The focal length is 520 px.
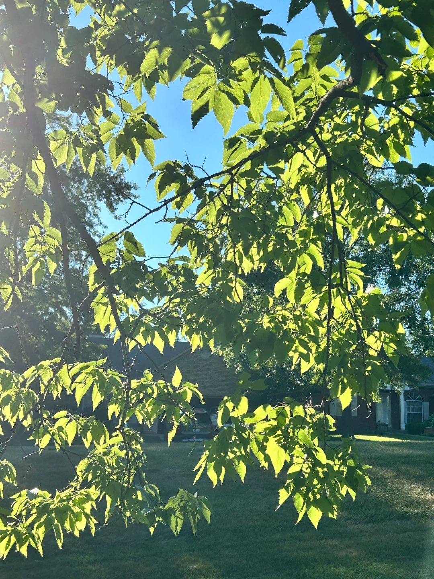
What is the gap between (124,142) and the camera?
10.1 ft

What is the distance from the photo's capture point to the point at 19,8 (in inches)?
121

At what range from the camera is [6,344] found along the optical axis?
17688 millimetres

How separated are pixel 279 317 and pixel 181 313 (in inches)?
34.1

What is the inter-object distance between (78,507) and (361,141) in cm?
310

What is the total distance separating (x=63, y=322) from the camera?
1864cm

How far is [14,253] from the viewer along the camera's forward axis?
325 centimetres

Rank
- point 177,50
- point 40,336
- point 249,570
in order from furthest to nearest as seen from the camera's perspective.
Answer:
point 40,336
point 249,570
point 177,50

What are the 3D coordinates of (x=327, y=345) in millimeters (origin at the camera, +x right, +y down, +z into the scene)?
(591, 302, 2764)

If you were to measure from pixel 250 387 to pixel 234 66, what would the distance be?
68.3 inches

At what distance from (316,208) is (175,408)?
6.19ft

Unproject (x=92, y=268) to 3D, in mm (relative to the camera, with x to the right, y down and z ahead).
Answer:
(-858, -143, 3561)

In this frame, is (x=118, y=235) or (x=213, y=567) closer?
(x=118, y=235)

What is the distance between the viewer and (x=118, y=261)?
11.4ft

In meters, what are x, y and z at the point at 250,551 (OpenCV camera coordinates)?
(0.61, 4.86, 9.57)

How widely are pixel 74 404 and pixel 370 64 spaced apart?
2645 cm

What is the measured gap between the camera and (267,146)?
303cm

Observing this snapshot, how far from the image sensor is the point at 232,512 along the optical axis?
38.5ft

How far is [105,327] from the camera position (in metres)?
3.95

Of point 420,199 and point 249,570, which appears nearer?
point 420,199

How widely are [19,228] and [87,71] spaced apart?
4.10 feet

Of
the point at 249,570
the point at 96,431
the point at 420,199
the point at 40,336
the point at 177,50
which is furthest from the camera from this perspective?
the point at 40,336

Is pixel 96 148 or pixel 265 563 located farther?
pixel 265 563
